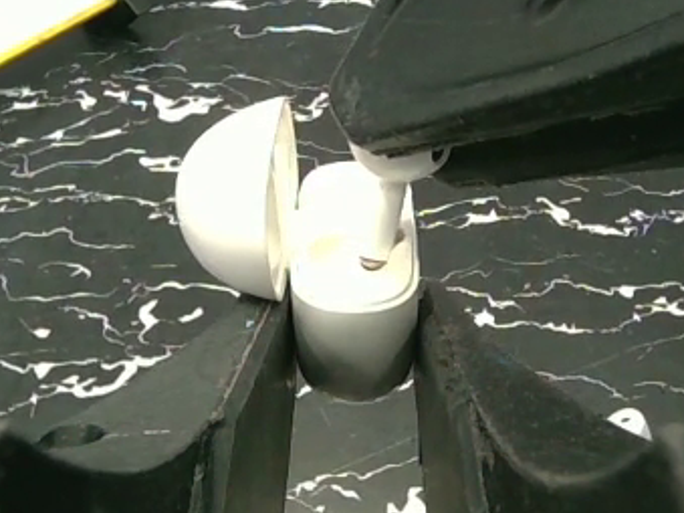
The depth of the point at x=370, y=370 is 12.5 cm.
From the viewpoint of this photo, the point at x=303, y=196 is 14.2 cm away.
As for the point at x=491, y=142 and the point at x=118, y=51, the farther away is the point at x=118, y=51.
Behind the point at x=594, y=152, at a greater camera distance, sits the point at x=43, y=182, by 33.5 cm.
